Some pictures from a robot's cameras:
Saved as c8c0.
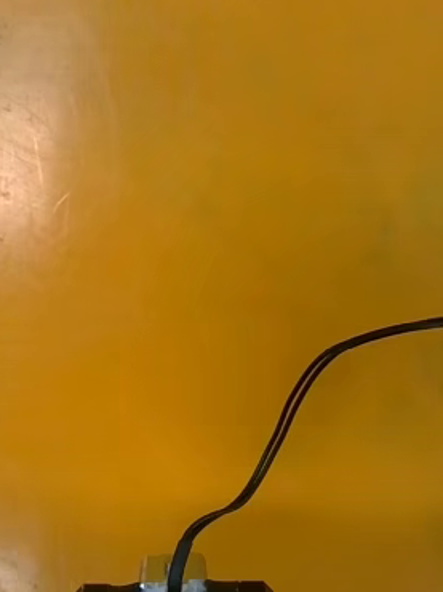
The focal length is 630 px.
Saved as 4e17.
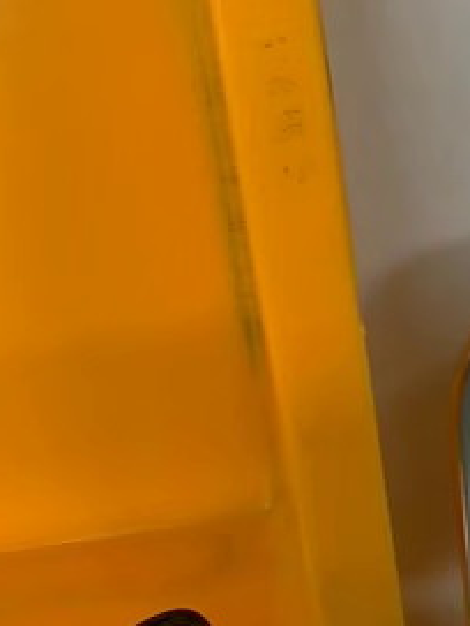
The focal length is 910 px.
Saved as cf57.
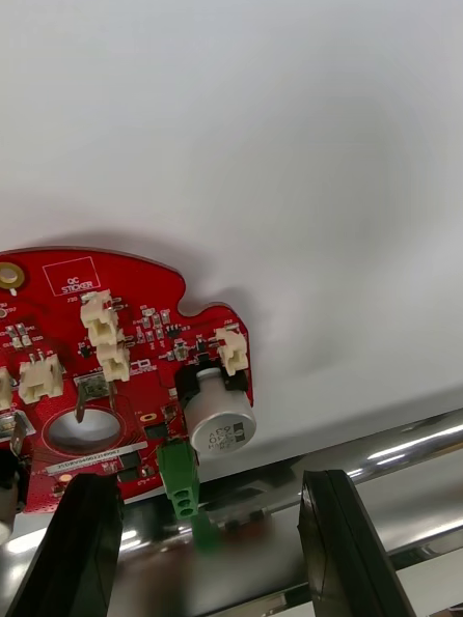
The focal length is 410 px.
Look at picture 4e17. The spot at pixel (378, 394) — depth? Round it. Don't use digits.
Nine inches
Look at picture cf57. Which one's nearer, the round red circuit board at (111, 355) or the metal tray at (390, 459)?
The round red circuit board
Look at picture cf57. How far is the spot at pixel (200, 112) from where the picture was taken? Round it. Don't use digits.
Three inches
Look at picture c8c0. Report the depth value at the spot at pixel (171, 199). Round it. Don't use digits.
Five inches
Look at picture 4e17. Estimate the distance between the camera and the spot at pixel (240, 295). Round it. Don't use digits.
Nine inches
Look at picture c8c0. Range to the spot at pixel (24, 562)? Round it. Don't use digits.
Five inches
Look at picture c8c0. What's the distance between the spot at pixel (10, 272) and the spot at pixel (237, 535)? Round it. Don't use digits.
Three inches
